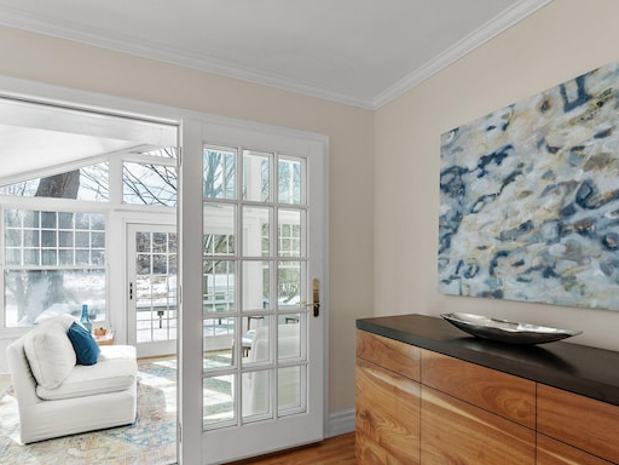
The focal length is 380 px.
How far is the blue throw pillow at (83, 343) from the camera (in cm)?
317.6
